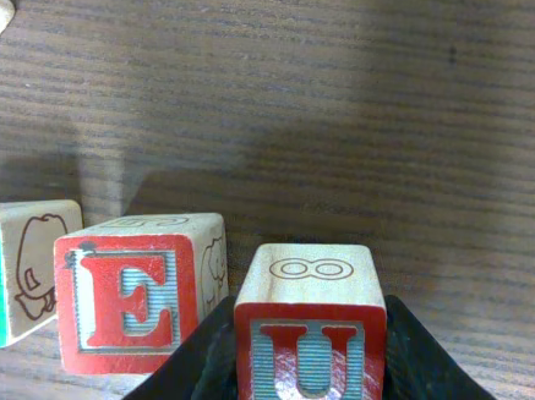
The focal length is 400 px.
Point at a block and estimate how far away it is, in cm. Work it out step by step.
Position in the image: (309, 306)
Edge pixels: (235, 321), (386, 321)
Size in the image = 386 − 235 = 151 px
Actual size ≈ 2.8 cm
Distance from the camera = focal length × actual size ÷ size in the image = 400 × 2.8 ÷ 151 = 7.4 cm
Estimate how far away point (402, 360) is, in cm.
6.7
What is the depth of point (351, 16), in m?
0.107
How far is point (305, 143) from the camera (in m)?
0.110
